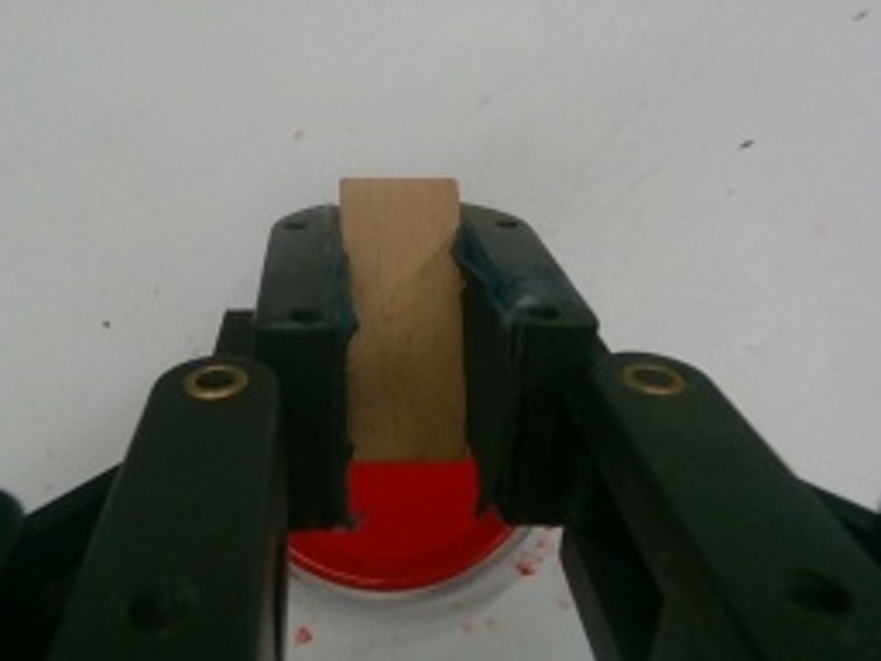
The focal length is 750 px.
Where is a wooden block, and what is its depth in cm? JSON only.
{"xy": [399, 210], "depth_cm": 10.5}
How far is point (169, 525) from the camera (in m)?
0.059
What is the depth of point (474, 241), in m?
0.100
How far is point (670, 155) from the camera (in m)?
0.200
